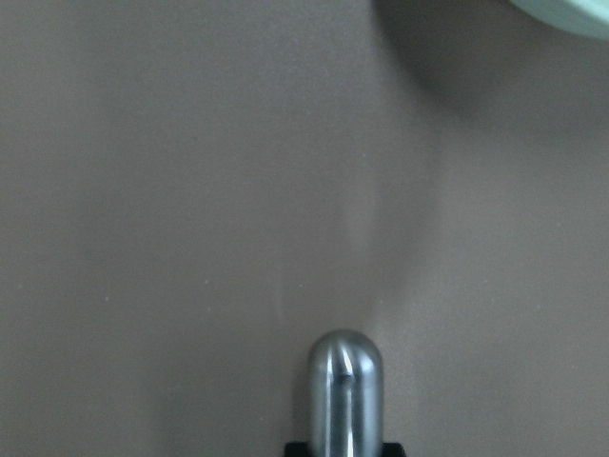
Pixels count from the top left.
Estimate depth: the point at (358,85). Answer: Looks like 164 millimeters.
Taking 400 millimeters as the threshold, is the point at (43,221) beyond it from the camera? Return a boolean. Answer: false
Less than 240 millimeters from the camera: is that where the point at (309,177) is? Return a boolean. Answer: true
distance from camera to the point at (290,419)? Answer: Its depth is about 185 millimeters.
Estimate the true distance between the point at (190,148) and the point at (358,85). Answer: That's roughly 67 millimeters.
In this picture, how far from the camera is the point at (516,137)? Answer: 169 millimeters, roughly.
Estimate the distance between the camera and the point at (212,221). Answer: About 171 millimeters.
